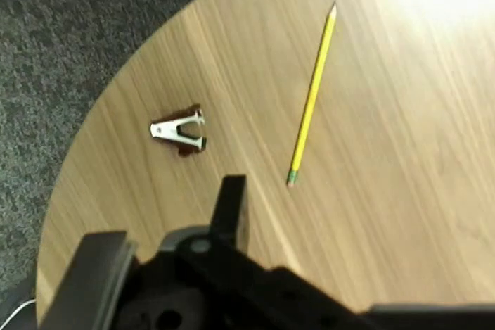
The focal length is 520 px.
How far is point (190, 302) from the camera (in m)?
0.112
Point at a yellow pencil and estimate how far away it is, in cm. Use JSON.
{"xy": [330, 17], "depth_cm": 48.4}
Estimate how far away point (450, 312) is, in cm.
9.7
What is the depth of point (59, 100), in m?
1.256
